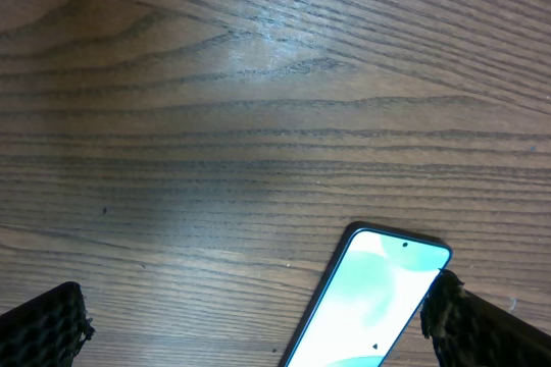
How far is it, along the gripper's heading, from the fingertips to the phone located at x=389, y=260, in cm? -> 9.7 cm
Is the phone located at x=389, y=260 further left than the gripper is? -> nope
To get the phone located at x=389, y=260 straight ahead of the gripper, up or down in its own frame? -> down
